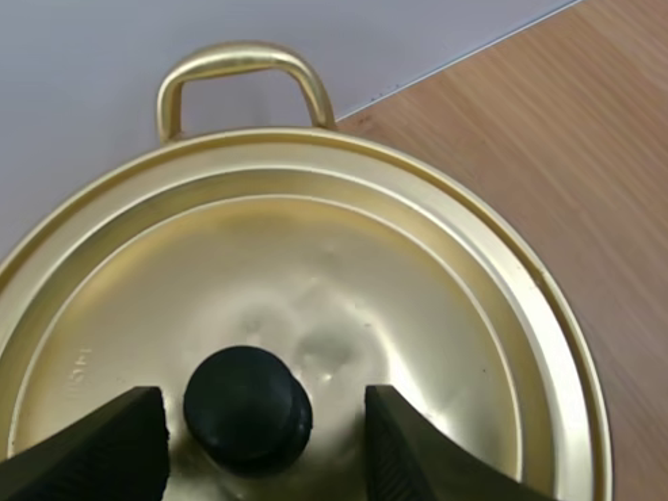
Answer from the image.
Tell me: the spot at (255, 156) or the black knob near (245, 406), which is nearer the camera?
black knob near (245, 406)
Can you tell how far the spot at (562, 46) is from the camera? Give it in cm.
27.2
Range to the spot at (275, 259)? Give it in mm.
149
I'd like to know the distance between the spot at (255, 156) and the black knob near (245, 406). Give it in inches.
3.0
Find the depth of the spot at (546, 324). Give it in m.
0.140
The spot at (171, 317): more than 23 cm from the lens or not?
no
